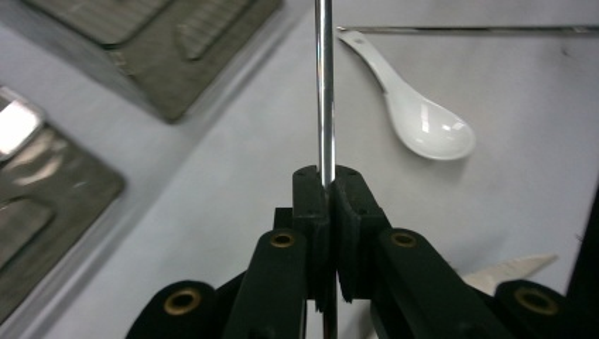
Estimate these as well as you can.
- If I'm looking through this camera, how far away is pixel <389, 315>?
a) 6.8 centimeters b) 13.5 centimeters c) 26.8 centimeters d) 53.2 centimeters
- a
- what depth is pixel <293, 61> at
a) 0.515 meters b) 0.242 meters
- b
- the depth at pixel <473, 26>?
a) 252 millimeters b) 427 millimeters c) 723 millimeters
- a
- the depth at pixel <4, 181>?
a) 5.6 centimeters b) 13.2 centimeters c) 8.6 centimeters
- b
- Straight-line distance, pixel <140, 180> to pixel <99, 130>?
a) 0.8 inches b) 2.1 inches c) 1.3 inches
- b
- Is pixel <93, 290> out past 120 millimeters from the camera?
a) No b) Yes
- b
